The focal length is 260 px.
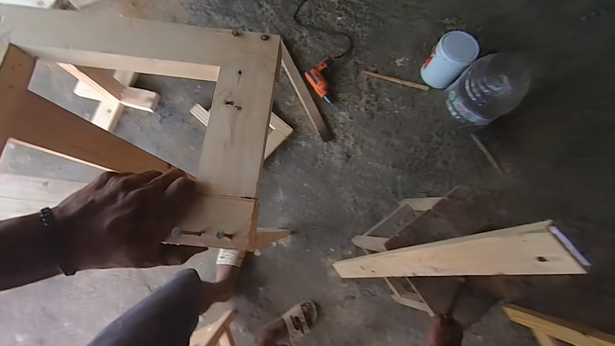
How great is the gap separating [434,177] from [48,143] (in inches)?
51.91

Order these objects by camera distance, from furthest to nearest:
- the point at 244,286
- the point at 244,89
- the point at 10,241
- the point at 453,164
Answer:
the point at 453,164 > the point at 244,286 > the point at 244,89 > the point at 10,241

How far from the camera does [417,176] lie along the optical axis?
1.248 metres

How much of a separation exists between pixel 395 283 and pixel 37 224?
1083 mm

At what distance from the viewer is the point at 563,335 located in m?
0.934

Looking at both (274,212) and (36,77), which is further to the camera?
(36,77)

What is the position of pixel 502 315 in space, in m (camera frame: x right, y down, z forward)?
(0.874, 0.636, 1.174)

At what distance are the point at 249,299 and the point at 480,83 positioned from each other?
1.295 metres

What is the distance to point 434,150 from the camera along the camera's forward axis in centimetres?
128.2

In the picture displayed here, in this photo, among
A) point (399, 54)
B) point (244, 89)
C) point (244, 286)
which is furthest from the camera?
point (399, 54)

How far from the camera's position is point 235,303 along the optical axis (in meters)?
1.099

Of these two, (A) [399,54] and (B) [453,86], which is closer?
(B) [453,86]

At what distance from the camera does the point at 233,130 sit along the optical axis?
0.295 meters

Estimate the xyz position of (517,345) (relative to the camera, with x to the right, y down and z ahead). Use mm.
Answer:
(901, 738, 1124)

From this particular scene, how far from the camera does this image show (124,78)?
135.9cm

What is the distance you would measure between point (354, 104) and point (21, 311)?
1.718m

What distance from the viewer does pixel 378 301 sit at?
1.158 m

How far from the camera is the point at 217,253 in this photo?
1147 mm

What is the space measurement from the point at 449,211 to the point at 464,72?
27.69 inches

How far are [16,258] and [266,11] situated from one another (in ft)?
5.298

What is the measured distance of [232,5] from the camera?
151.9cm

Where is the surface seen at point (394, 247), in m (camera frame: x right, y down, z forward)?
(0.242, 0.206, 0.730)

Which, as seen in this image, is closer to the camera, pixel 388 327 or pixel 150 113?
pixel 388 327
